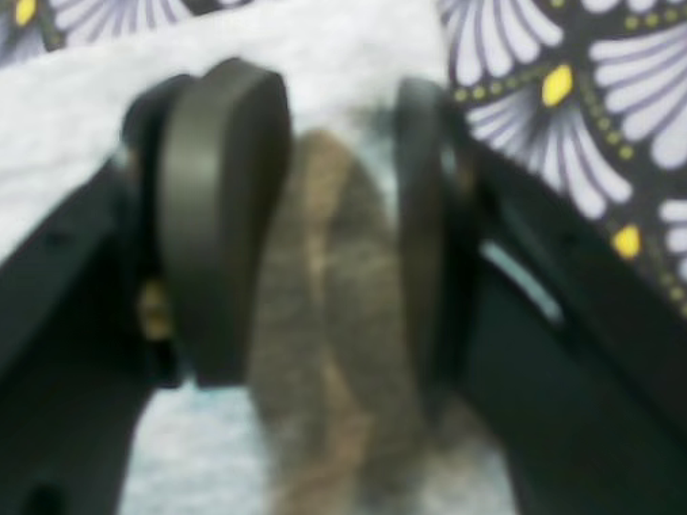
Operator: how much deeper in the frame is the spot at column 325, row 46 than the spot at column 472, row 201
Tell me briefly.
Robot: Looks like 1.4 inches.
Operator: how much deeper in the frame is the spot at column 292, row 240 than the spot at column 26, row 344
Tell me briefly.
Robot: Looks like 2.1 inches.
Operator: how much deeper in the frame is the spot at column 170, row 475 than the spot at column 4, row 362
Tell me briefly.
Robot: Looks like 2.3 inches.
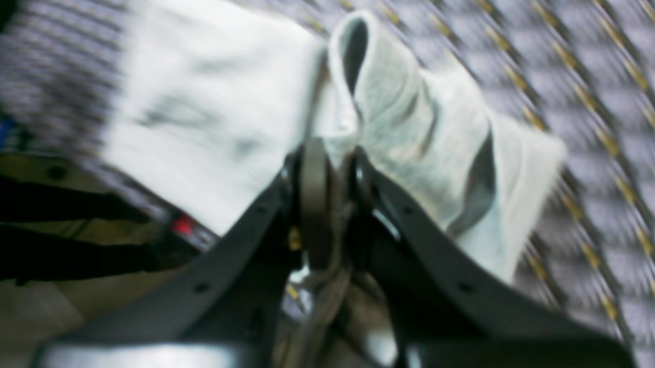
Operator: how much deeper in the frame is the spot at column 196, row 50 than the spot at column 221, row 350
Tell me briefly.
Robot: Looks like 9.5 inches.
